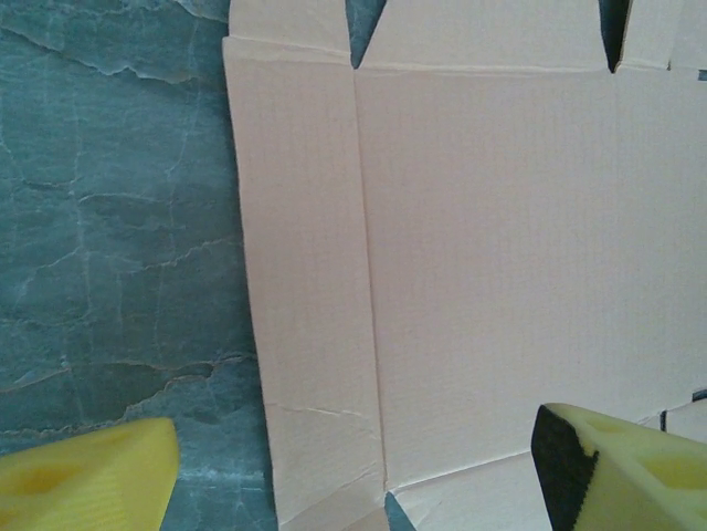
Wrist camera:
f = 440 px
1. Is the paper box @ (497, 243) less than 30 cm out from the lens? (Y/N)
Y
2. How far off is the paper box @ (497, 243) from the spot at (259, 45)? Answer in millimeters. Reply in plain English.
Going straight from the spot at (259, 45) to the paper box @ (497, 243) covers 102 mm.
